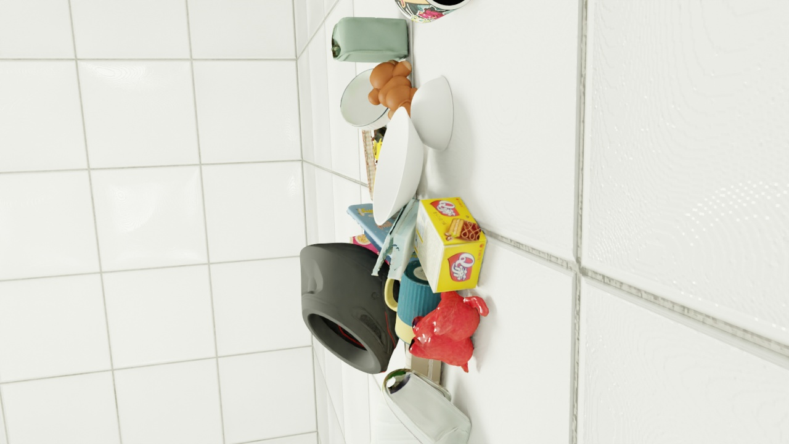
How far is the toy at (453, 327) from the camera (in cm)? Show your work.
Edge pixels: (455, 291), (433, 360)
Physical size ~ 9.6 cm
Apparent size = sqrt((455 - 433)**2 + (360 - 291)**2) = 72 px
Focal length ~ 570 px
Depth = focal length * physical size / apparent size = 570 * 9.6 / 72 = 76.0 cm
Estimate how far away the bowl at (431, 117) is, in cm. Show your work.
Edge pixels: (439, 76), (439, 150)
Physical size ~ 10.9 cm
Apparent size = 150 - 76 = 74 px
Depth = focal length * physical size / apparent size = 570 * 10.9 / 74 = 84.0 cm
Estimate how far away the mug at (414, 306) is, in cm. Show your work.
Edge pixels: (415, 258), (408, 345)
Physical size ~ 13.2 cm
Apparent size = sqrt((415 - 408)**2 + (345 - 258)**2) = 87 px
Depth = focal length * physical size / apparent size = 570 * 13.2 / 87 = 86.5 cm
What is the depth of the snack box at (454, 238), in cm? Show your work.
Edge pixels: (451, 197), (451, 291)
Physical size ~ 12.5 cm
Apparent size = 291 - 197 = 94 px
Depth = focal length * physical size / apparent size = 570 * 12.5 / 94 = 75.8 cm
